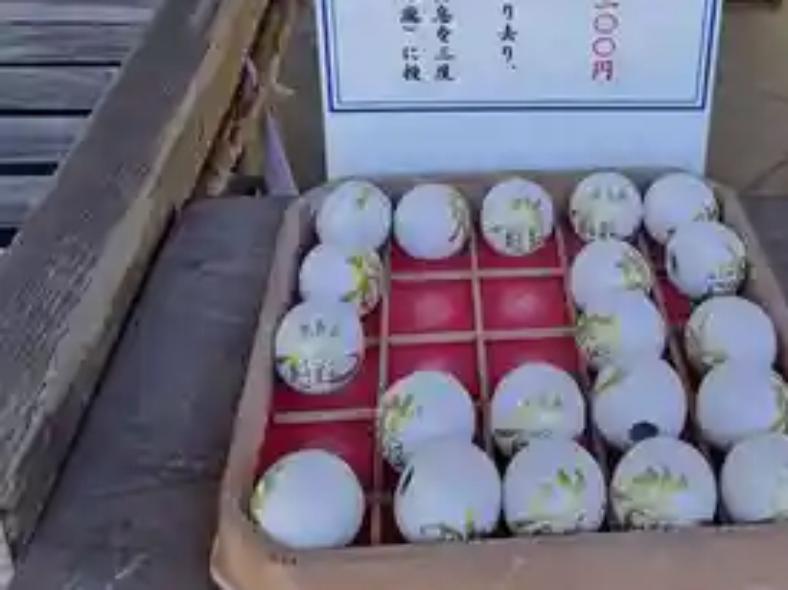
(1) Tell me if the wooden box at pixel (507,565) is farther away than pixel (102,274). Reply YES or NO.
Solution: NO
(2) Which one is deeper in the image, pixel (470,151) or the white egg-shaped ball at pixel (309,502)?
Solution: pixel (470,151)
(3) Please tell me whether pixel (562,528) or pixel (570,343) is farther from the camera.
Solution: pixel (570,343)
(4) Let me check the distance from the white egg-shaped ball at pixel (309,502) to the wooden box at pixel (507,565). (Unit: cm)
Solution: 10.2 cm
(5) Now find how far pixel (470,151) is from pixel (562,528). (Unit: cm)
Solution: 36.1 cm
